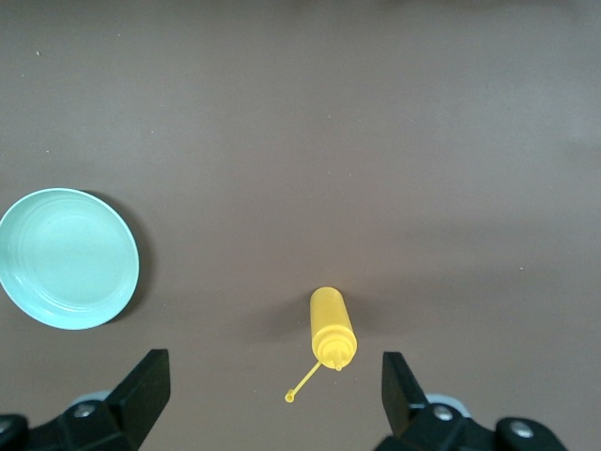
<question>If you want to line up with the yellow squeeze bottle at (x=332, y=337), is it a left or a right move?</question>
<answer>Right for the yellow squeeze bottle at (x=332, y=337).</answer>
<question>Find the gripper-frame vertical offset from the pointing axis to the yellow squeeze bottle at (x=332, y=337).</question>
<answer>Move the gripper 8.1 cm down.</answer>
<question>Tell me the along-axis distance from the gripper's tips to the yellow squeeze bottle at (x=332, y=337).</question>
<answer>The yellow squeeze bottle at (x=332, y=337): 20.8 cm.</answer>
